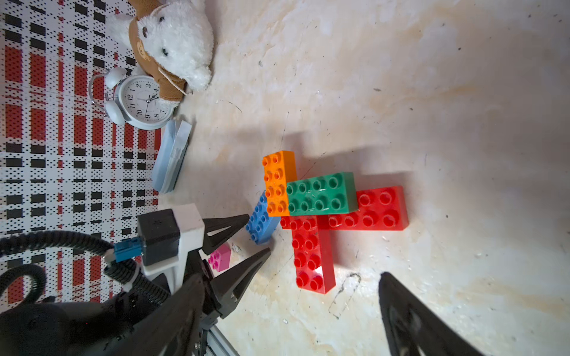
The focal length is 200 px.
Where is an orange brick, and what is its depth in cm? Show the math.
Position in the image: (278, 163)
Edges: (277, 152), (284, 215)
Apparent size = √((284 - 277)² + (215 - 152)²) = 63 px
Real size ≈ 6.1 cm
Depth = focal length × real size / apparent size = 200 × 6.1 / 63 = 19.4 cm
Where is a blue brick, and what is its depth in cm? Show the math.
Position in the image: (262, 225)
Edges: (252, 213), (276, 226)
Apparent size = √((276 - 252)² + (226 - 213)²) = 27 px
Real size ≈ 3.6 cm
Depth = focal length × real size / apparent size = 200 × 3.6 / 27 = 26.7 cm
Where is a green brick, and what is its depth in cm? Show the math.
Position in the image: (325, 194)
Edges: (289, 200), (355, 191)
Apparent size = √((355 - 289)² + (200 - 191)²) = 67 px
Real size ≈ 6.3 cm
Depth = focal length × real size / apparent size = 200 × 6.3 / 67 = 18.8 cm
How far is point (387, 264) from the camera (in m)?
0.175
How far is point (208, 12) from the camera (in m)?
0.397
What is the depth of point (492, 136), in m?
0.133
